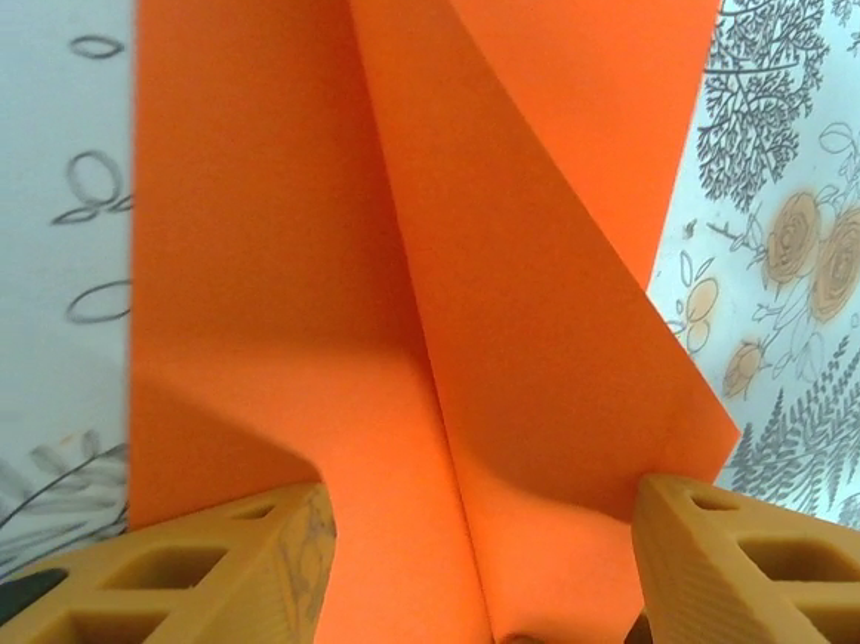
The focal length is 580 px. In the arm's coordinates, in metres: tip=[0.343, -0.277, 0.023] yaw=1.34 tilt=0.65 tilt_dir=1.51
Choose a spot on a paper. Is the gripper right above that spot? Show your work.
Paper: pixel (296, 230)
Spot straight below the gripper: (435, 466)
Error right in the picture ≈ -0.019 m
Error up in the picture ≈ 0.046 m
Picture right, in the arm's axes = (cos(yaw), sin(yaw)) = (cos(1.34), sin(1.34)) = (0.229, 0.973)
Picture up, in the arm's axes = (-sin(yaw), cos(yaw)) = (-0.973, 0.229)
Move = error right × picture right + error up × picture up = -0.019 × (0.229, 0.973) + 0.046 × (-0.973, 0.229) = (-0.049, -0.008) m
New position = tip + move = (0.343, -0.277) + (-0.049, -0.008) = (0.294, -0.285) m
Distance to move = √((-0.049)² + (-0.008)²) = 0.050 m
Lined up (within 0.02 m)? 0.050 ≥ 0.02, so no
